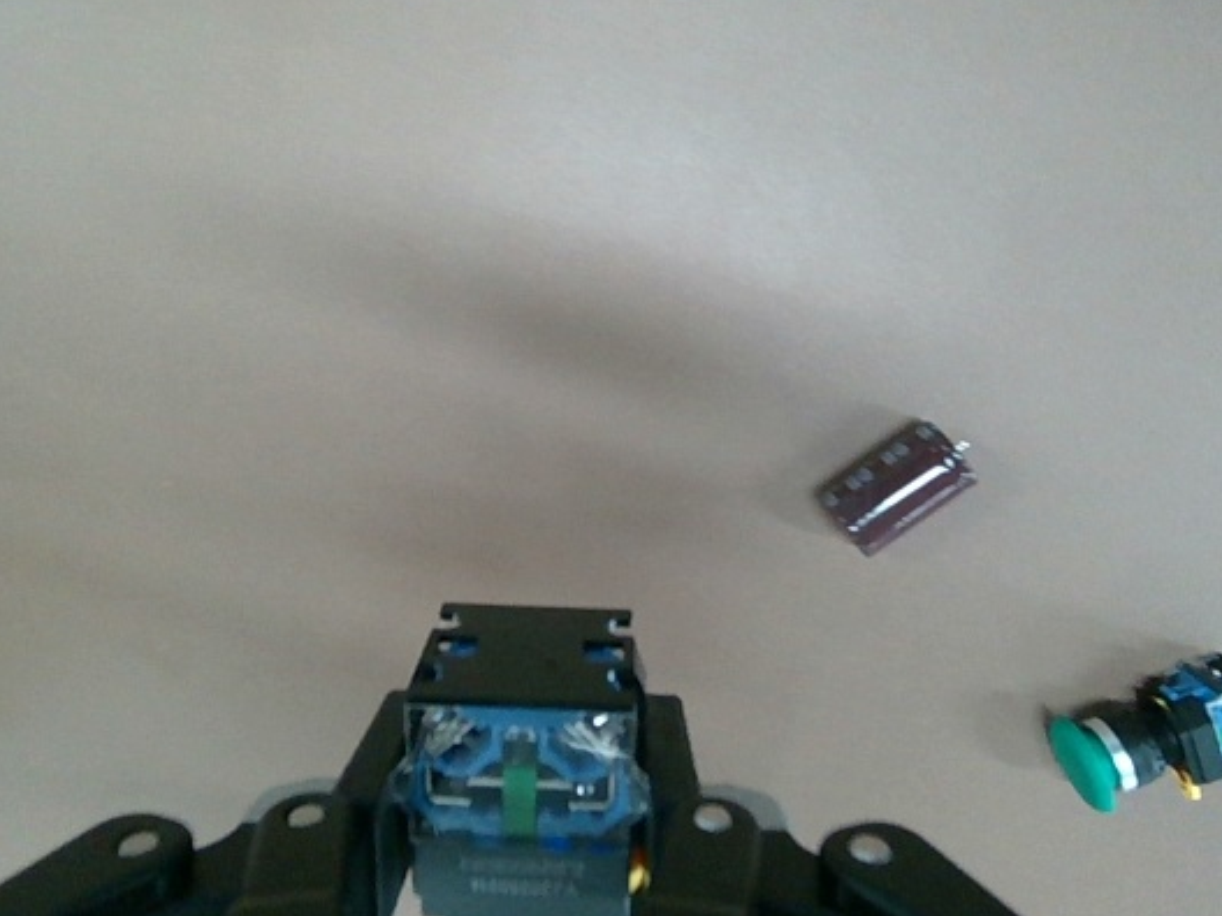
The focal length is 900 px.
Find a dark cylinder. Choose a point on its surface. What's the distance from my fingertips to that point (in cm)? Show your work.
Where the fingertips would meet: pixel (538, 745), depth ≈ 16.4 cm
Dark cylinder: pixel (898, 488), depth ≈ 33.6 cm
Forward = object depth - fingertip depth = 33.6 - 16.4 = 17.2 cm
Right of the fingertips ≈ 12.4 cm
Down from the fingertips ≈ -3.4 cm
Straight-line distance = √(forward² + right² + down²) = √(17.2² + 12.4² + (-3.4)²) = 21.5 cm
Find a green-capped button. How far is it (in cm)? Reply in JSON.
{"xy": [1167, 731], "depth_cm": 35.5}
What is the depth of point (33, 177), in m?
0.35
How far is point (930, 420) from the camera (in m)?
0.35
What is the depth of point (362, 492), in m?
0.37
